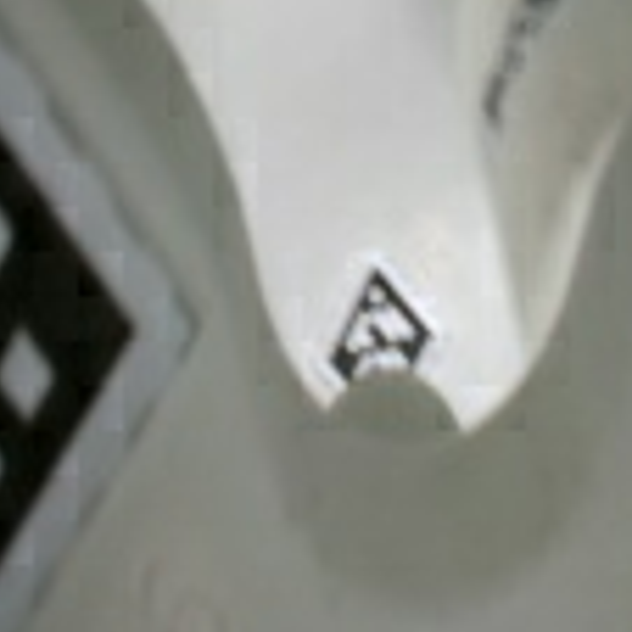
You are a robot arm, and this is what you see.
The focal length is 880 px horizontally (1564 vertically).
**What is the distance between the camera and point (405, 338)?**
234 mm

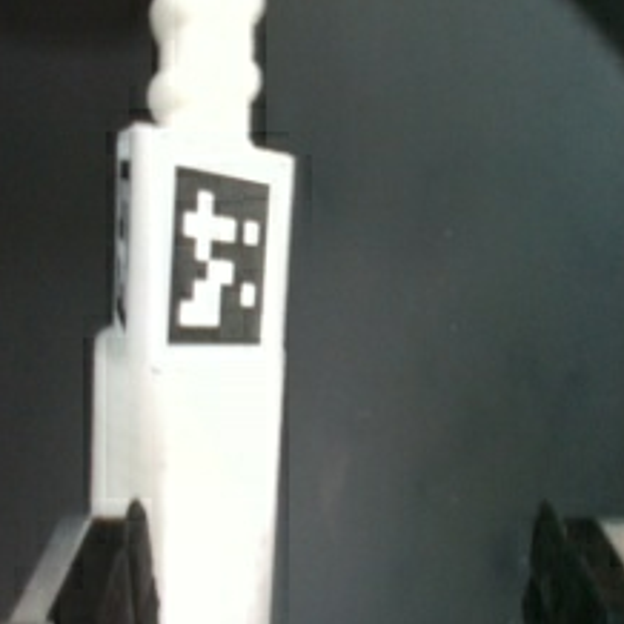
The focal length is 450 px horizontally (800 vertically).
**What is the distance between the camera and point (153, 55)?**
123 mm

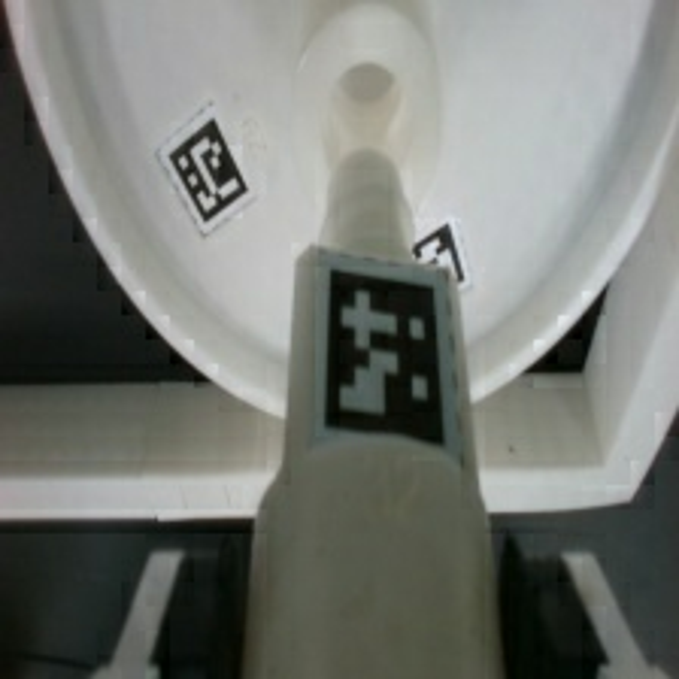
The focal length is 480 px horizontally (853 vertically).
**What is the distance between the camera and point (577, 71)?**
160 mm

